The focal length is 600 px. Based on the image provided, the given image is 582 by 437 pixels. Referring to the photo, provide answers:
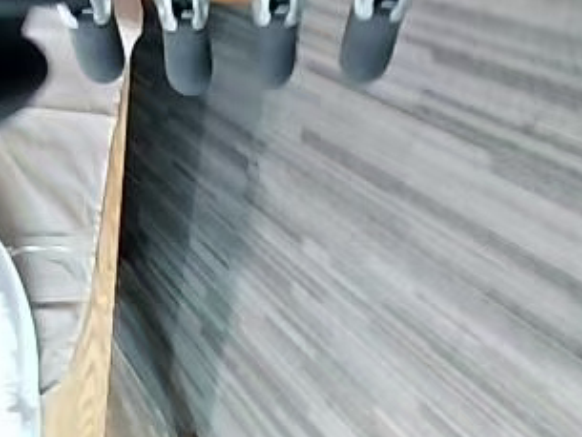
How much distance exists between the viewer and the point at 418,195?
90.4 centimetres

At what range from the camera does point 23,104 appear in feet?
0.213

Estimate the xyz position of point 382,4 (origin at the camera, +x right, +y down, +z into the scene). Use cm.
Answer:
(2.2, -5.2, 14.9)

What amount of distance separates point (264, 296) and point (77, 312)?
380 mm

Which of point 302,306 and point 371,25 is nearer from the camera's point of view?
point 371,25

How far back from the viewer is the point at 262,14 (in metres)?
0.163

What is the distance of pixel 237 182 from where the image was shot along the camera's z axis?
1.246 m

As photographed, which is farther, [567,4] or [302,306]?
[302,306]

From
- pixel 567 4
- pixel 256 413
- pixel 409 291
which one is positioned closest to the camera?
pixel 567 4

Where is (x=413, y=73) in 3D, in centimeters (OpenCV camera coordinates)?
(16.7, -20.1, 86.3)

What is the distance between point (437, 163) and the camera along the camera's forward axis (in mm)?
864

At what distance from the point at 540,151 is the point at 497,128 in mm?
60

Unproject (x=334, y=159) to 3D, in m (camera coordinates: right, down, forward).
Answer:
(0.070, -0.097, 1.015)

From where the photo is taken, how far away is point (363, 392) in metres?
1.088

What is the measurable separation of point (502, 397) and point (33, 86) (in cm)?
90.3

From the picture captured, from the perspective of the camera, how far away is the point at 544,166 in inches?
29.77

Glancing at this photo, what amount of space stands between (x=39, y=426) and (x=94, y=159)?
0.582 m

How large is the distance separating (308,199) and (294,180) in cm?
4.6

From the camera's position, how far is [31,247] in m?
0.946

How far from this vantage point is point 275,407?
1.316 meters

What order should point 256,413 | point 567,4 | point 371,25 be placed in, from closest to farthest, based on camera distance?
1. point 371,25
2. point 567,4
3. point 256,413

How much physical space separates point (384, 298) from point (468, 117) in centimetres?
32.8
